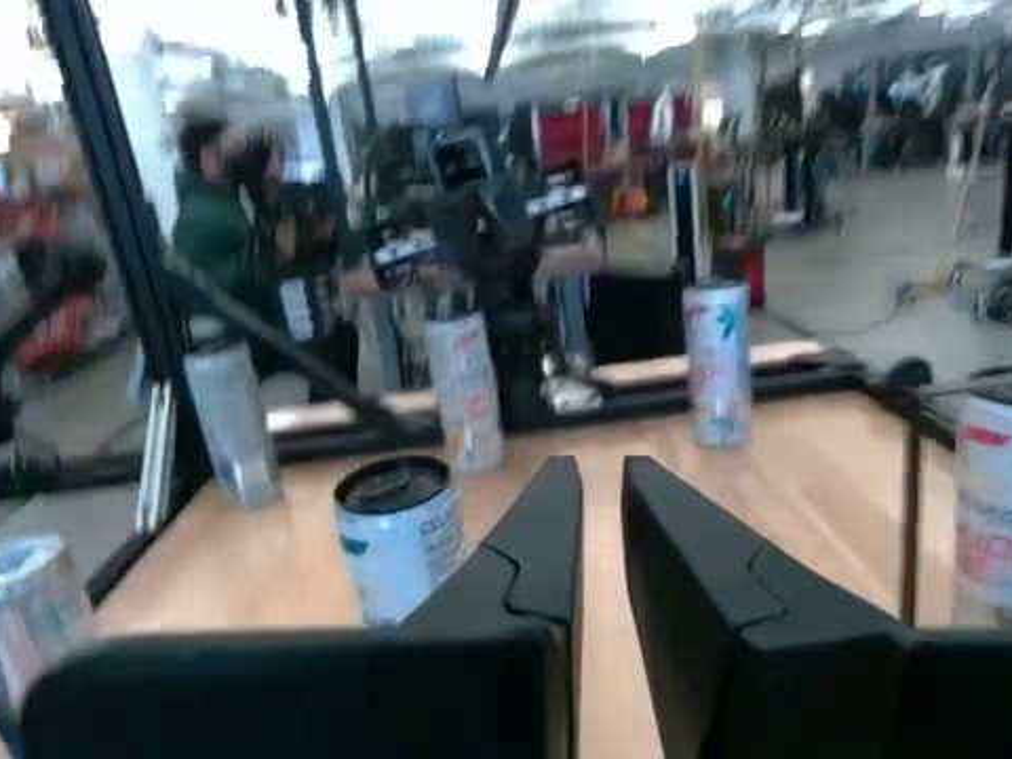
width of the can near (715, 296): 5.1 cm.
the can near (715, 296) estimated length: 15.8 cm.
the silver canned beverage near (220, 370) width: 5.7 cm.
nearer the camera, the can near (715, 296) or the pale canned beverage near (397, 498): The pale canned beverage.
